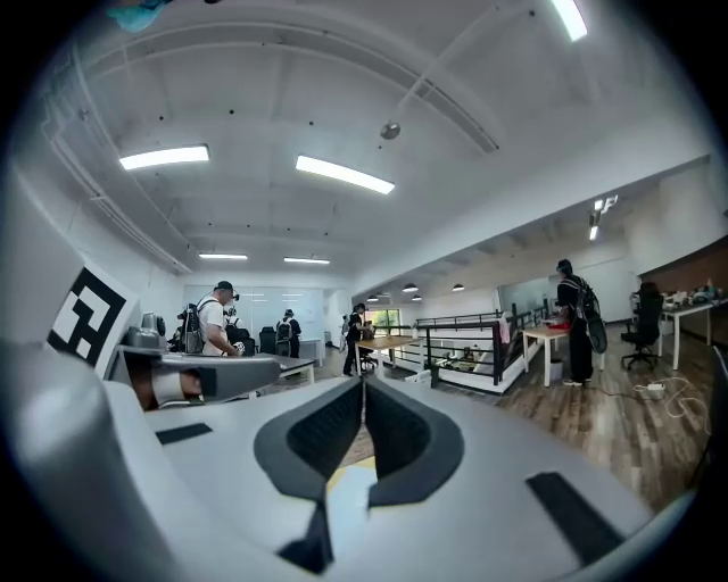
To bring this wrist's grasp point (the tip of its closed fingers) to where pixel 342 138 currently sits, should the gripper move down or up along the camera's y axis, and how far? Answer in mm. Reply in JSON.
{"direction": "up", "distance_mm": 2280}

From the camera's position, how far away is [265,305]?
4.586 m

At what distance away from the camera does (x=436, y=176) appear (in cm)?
271.2

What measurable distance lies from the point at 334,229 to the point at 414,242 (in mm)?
2235

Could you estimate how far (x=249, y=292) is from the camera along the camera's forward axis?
4441 millimetres

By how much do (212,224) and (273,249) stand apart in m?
1.926

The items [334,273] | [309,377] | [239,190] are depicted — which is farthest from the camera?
[334,273]

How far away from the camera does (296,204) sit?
10.953 feet

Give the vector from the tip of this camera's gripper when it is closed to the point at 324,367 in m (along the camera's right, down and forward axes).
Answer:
(-1.047, 1.865, 3.944)

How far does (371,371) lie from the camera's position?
3.660m

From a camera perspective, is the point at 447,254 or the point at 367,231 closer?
the point at 447,254

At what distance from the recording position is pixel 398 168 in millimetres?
2584

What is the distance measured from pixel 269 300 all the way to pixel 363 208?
3676 millimetres

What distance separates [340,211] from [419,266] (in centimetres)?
219.6

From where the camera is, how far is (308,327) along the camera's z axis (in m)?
5.033

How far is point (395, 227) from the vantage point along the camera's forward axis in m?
3.961

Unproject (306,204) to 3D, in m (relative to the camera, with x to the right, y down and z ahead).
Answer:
(-1.303, -1.913, 3.373)

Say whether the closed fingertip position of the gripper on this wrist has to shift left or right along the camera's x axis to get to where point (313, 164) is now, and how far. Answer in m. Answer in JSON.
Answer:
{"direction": "left", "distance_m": 0.561}

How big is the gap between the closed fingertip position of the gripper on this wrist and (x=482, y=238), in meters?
2.774

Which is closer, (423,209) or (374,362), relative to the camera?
(423,209)

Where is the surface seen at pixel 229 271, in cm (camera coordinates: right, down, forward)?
(-405.5, -61.5, 425.0)

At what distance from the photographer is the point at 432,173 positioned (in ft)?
8.659

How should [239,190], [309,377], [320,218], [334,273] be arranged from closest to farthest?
[309,377] < [239,190] < [320,218] < [334,273]

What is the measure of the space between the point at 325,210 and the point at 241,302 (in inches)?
137.61

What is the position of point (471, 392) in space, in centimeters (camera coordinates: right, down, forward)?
(149.4, 143.9, 200.8)

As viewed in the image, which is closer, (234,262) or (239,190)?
(239,190)

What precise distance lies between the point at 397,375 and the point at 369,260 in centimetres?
324.9
